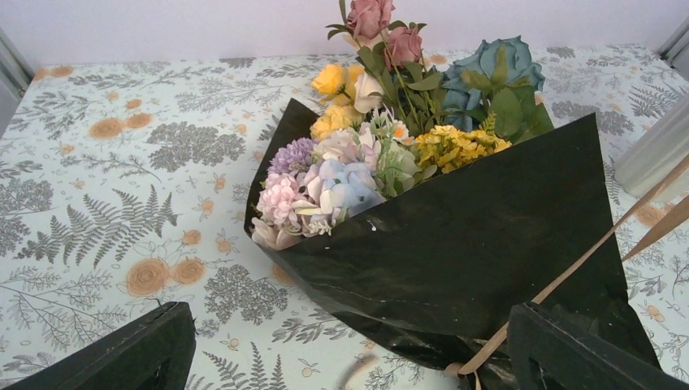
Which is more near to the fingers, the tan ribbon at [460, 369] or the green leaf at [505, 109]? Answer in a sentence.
Closer one's the tan ribbon.
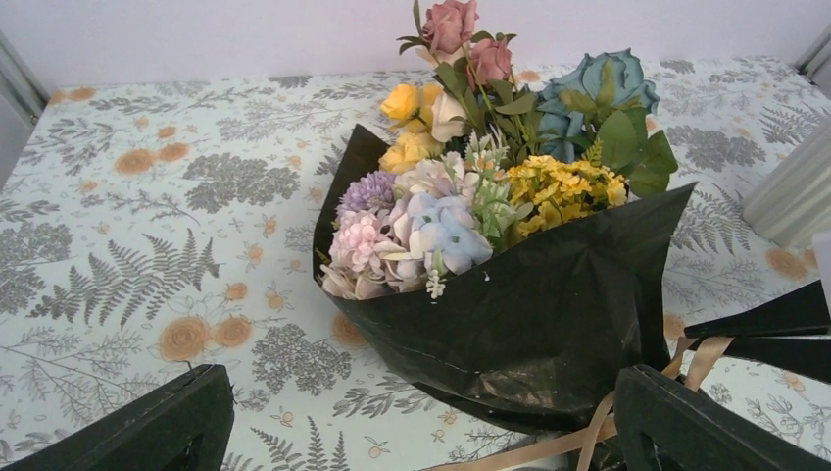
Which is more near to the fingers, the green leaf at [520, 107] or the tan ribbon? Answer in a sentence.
Closer one's the tan ribbon.
